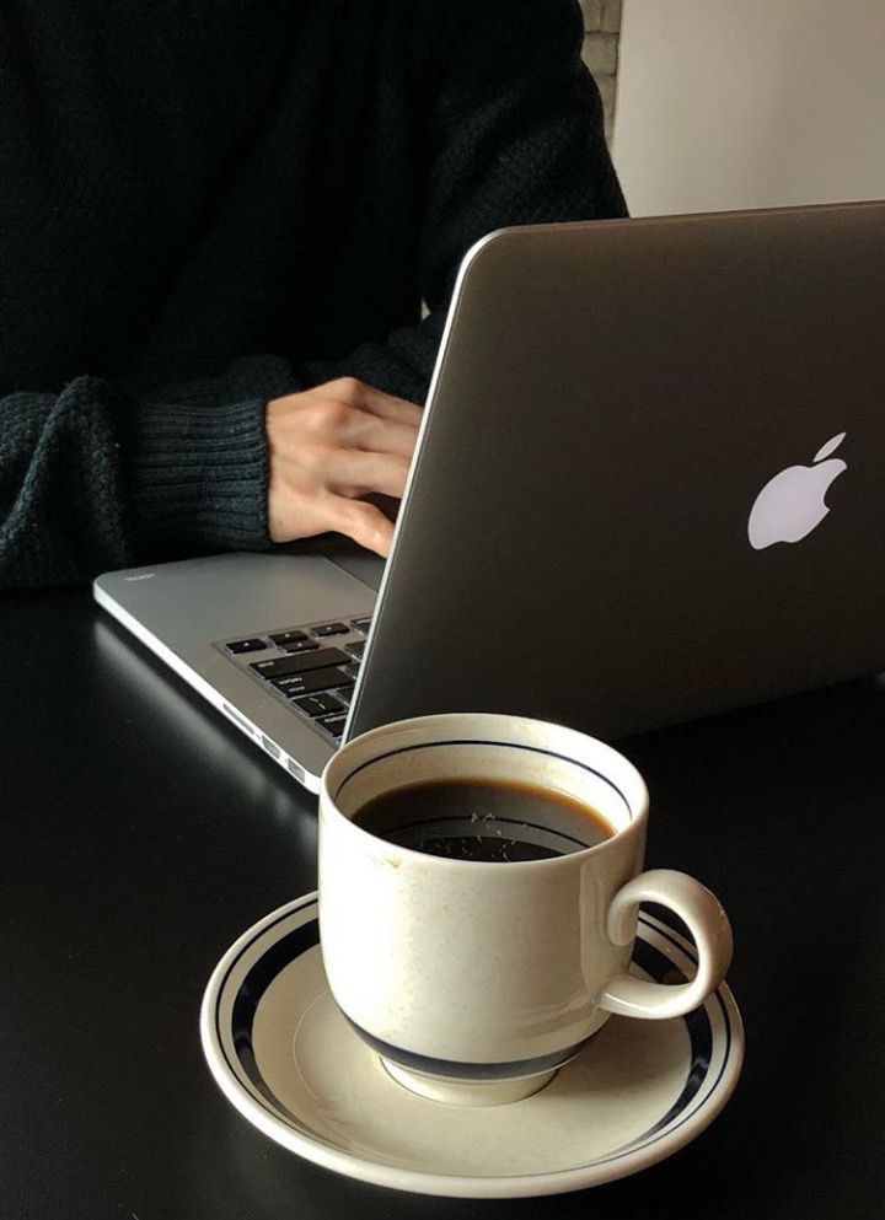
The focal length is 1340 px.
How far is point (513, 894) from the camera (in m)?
0.391
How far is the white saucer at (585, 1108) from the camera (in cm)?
40.3
